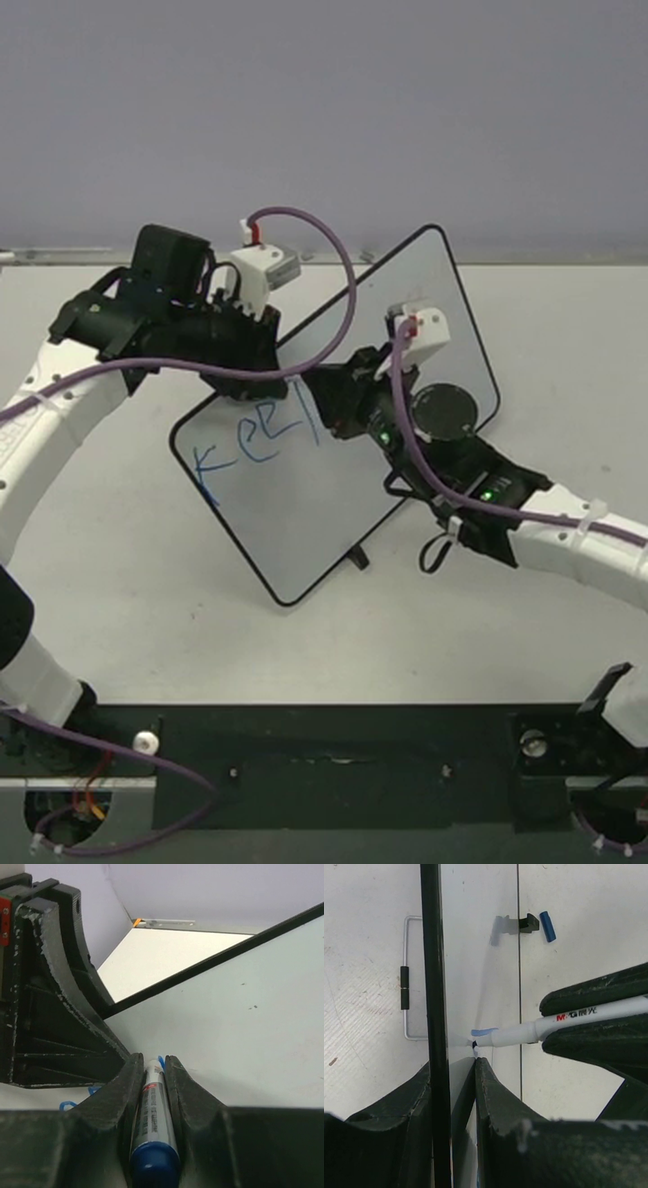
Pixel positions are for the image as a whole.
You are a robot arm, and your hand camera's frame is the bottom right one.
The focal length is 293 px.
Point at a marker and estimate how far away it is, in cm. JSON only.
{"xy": [563, 1023], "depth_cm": 11.3}
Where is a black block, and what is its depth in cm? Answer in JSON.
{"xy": [524, 925], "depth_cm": 37.0}
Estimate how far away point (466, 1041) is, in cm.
12.5
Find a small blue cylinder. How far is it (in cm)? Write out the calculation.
Position in the image: (549, 926)
Edges: (543, 912), (552, 941)
Size in pixels = sqrt((552 - 543)^2 + (941 - 912)^2) = 30 px
Real size ≈ 4.1 cm
Distance from the camera = focal length * real size / size in pixels = 293 * 4.1 / 30 = 40.0 cm
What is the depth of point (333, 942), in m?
0.338
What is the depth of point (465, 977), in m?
0.128
